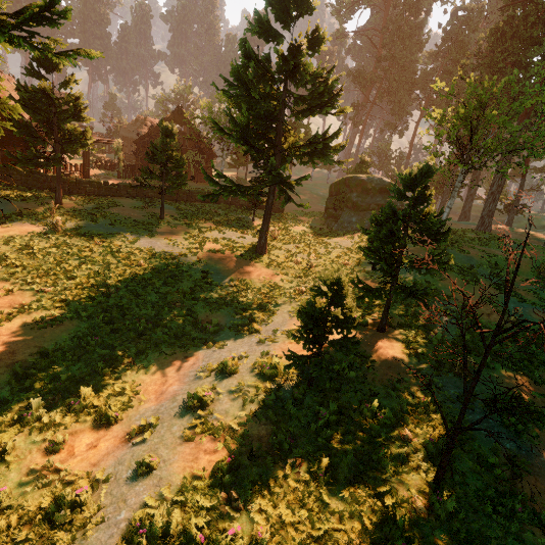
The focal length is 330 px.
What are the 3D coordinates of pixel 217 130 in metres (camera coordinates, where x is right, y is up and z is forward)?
(-2.67, 7.10, 16.02)

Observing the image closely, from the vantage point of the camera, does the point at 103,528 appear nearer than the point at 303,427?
Yes

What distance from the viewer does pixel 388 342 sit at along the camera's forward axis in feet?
38.0

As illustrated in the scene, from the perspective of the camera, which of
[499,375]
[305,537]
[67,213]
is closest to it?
[305,537]

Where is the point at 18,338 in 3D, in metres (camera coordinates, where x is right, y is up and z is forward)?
(-8.25, -2.11, 11.15)

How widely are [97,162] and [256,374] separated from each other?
35.1 metres

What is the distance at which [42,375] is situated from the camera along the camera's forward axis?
9.85 metres

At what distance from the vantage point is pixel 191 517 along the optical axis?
6042 mm

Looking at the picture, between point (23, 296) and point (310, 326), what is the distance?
38.0 feet

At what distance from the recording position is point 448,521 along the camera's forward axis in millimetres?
6067

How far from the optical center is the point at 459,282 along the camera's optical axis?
54.4 feet

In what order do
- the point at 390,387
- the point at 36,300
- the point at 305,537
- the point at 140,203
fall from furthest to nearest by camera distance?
the point at 140,203
the point at 36,300
the point at 390,387
the point at 305,537

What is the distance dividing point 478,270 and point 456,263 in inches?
55.5

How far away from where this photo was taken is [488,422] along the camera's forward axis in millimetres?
8585

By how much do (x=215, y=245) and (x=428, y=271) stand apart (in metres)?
12.8

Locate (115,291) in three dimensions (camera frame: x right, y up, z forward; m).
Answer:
(-6.70, -0.77, 14.40)

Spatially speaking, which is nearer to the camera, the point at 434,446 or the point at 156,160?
the point at 434,446

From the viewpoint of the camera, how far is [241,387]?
363 inches

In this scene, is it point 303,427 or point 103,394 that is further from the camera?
point 103,394

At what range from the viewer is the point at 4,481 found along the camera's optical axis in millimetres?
7108

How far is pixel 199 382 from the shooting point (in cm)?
978

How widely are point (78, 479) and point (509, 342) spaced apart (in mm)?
14410

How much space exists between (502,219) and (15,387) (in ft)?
206
